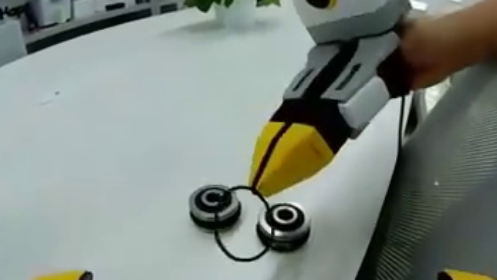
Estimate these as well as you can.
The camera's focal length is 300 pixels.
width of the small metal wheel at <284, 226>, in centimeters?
roughly 4.0 cm
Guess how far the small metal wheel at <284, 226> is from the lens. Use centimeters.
Looks like 22.5 cm.
